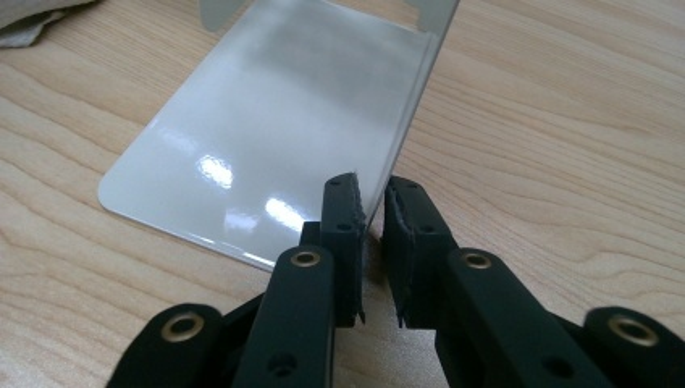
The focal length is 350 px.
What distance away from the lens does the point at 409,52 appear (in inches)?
6.44

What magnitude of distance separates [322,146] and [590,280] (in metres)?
0.102

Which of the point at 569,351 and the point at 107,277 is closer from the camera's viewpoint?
the point at 569,351

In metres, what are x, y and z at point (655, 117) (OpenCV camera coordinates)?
(0.144, -0.036, 0.159)

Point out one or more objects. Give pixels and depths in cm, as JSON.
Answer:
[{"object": "glossy plate", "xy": [267, 122], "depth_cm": 13.5}]

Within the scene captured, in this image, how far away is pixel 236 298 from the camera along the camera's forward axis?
10.1cm

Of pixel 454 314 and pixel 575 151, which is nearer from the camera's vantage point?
pixel 454 314

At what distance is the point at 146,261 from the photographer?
0.103m

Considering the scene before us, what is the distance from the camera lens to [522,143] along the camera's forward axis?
0.467 feet

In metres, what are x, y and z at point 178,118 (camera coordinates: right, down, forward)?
(-0.061, -0.029, 0.131)

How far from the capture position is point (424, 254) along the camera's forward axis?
74 mm

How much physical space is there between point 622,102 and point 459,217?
0.111 meters

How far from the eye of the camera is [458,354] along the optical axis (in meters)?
0.067

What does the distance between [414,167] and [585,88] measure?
103 millimetres

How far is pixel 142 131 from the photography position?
12.7 cm

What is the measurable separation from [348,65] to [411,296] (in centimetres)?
11.2

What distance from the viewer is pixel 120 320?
0.095 metres

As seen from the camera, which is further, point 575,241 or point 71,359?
point 575,241
